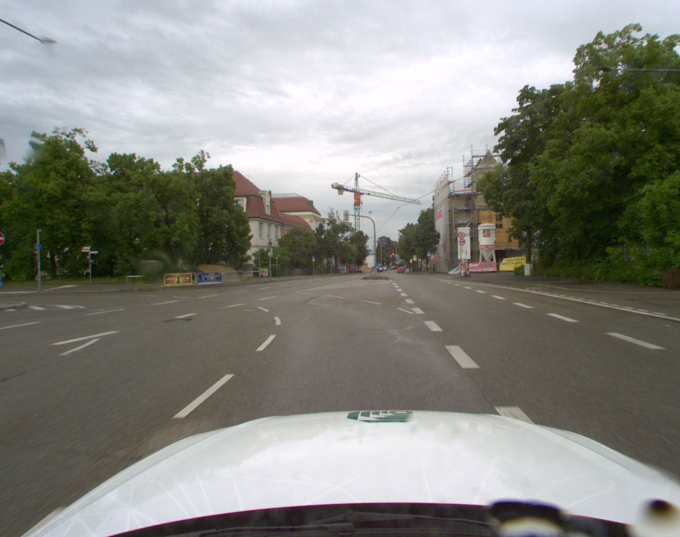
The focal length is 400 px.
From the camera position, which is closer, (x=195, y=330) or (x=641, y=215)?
(x=195, y=330)

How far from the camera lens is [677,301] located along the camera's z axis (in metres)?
12.6

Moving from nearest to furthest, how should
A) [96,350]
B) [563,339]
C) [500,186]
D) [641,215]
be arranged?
[563,339]
[96,350]
[641,215]
[500,186]

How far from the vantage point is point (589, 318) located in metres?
9.56

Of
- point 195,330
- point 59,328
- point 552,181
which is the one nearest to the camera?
point 195,330

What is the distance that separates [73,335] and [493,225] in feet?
167

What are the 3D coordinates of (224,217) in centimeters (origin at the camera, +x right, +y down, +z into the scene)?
(-1153, -515, 4218)

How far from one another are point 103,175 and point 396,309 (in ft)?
140

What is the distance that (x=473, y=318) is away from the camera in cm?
996

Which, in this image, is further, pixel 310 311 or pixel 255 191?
pixel 255 191

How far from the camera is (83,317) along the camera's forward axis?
12.7 meters

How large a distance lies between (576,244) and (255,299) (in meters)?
21.8

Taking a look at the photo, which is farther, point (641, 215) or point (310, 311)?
point (641, 215)

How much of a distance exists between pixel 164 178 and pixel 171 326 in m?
28.6

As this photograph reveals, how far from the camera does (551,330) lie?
8.12 meters

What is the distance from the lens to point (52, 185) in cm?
3318

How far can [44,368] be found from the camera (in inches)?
251

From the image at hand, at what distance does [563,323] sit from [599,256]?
19639 mm

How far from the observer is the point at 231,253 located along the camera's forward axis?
47211mm

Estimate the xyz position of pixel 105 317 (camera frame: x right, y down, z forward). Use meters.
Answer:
(-6.72, 1.39, 12.39)

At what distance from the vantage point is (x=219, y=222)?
4249 centimetres

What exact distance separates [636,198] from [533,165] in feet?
19.2

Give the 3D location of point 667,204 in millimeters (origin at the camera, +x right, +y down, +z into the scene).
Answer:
(14237, -2753, 16233)
